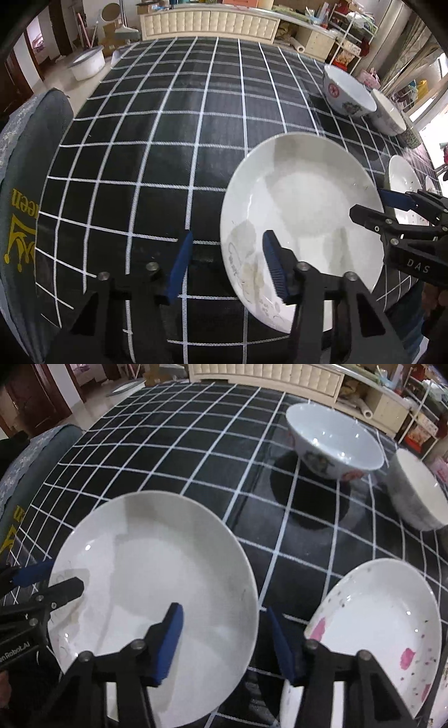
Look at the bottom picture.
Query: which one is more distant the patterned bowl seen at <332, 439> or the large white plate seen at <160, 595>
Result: The patterned bowl.
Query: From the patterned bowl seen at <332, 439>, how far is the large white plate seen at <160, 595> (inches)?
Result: About 10.0 in.
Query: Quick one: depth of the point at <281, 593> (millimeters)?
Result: About 142 mm.
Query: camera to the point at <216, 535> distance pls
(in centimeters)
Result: About 13.3 cm.
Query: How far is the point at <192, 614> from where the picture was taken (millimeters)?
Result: About 130 mm.
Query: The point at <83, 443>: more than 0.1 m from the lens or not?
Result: Yes.
